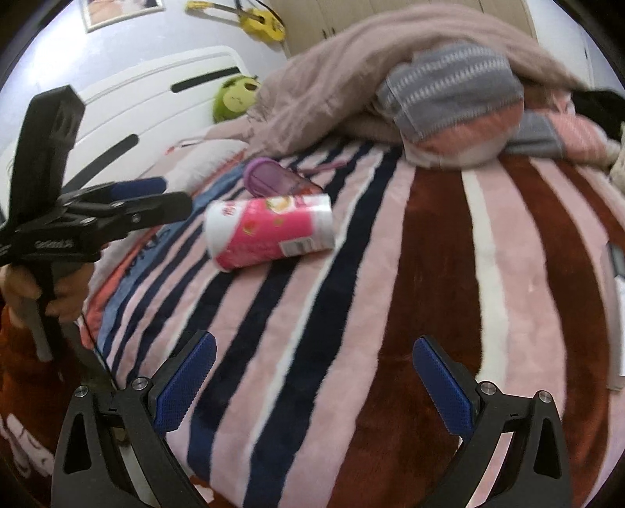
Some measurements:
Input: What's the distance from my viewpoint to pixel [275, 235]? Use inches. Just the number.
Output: 8.8
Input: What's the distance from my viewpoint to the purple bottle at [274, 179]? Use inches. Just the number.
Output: 13.6
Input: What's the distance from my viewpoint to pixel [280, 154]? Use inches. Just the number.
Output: 20.6
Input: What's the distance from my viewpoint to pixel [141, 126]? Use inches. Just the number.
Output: 25.9
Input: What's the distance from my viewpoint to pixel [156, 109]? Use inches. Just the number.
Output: 27.2
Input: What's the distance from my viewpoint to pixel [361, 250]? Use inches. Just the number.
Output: 9.1
